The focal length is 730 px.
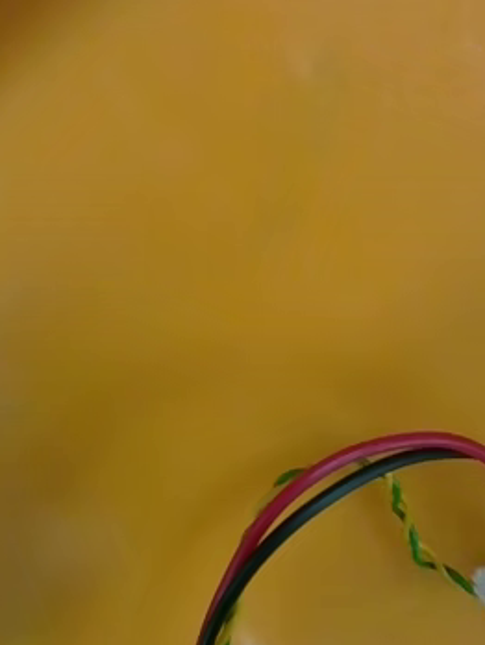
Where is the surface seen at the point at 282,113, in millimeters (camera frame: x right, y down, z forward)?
(5, -27, 98)

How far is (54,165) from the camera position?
9.9 centimetres

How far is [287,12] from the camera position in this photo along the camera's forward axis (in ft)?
0.311

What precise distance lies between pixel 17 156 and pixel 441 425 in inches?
2.84

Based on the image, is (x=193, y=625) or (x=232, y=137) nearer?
(x=232, y=137)

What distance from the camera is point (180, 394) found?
0.357 feet

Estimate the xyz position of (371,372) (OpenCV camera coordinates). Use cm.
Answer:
(1.9, 0.8, 10.9)

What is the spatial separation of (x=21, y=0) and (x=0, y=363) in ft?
0.159

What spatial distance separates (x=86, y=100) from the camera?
97 millimetres

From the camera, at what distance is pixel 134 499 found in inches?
4.48

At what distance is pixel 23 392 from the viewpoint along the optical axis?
0.108 meters

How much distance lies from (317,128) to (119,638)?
89 mm

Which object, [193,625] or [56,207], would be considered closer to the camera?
[56,207]

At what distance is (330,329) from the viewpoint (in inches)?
4.20

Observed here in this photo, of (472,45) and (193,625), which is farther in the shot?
(193,625)

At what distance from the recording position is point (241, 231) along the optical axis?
0.102 metres

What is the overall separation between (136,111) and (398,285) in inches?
1.68

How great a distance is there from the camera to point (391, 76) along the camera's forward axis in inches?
3.83

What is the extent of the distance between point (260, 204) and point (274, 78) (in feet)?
0.052

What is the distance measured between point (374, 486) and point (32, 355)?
0.056 meters

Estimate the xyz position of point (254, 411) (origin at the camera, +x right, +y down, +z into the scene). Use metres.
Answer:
(0.002, 0.013, 0.110)
